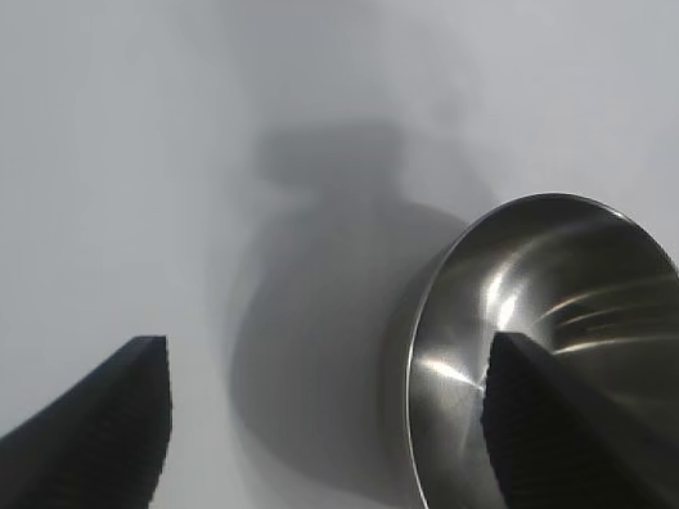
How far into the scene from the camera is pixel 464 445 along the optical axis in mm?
376

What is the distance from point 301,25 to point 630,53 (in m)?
0.28

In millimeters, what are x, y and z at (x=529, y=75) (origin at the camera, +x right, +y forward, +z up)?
(139, 491, 132)

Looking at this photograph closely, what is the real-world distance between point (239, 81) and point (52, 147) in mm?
114

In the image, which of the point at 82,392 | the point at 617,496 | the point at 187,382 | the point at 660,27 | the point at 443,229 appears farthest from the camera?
the point at 660,27

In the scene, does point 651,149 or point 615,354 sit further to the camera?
point 651,149

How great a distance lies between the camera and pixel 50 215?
33.9cm

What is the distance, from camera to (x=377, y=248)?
0.41 m

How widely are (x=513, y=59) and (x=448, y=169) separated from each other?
0.11 m

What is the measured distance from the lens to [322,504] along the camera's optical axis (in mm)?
370

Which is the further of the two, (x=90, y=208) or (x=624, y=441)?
(x=90, y=208)

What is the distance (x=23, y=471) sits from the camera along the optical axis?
0.08 metres

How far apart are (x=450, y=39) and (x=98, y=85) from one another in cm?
24.7

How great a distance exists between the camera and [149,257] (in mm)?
358

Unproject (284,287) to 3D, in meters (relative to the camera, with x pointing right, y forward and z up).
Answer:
(-0.031, 0.377, -0.019)

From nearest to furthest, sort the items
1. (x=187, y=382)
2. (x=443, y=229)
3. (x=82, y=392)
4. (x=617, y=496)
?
1. (x=617, y=496)
2. (x=82, y=392)
3. (x=187, y=382)
4. (x=443, y=229)

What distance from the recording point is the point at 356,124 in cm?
42.7

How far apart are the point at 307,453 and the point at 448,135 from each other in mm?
224

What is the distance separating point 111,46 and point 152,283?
13.2cm

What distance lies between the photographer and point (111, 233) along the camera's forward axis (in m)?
0.35

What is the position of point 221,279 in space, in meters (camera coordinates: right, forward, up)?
(-0.065, 0.371, -0.014)

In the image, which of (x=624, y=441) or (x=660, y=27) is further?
(x=660, y=27)

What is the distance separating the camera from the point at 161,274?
1.178 feet
